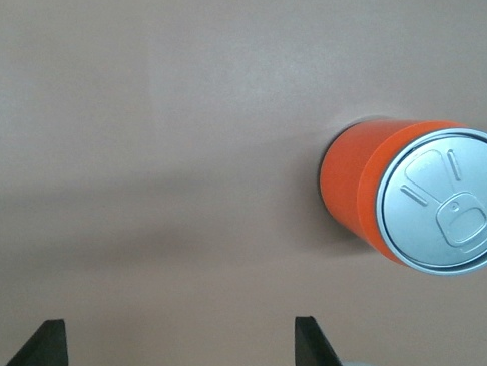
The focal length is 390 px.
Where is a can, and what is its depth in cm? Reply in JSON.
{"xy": [428, 190], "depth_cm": 42.5}
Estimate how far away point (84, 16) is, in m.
0.59
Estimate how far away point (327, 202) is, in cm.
59.9
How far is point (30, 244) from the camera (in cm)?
65.2
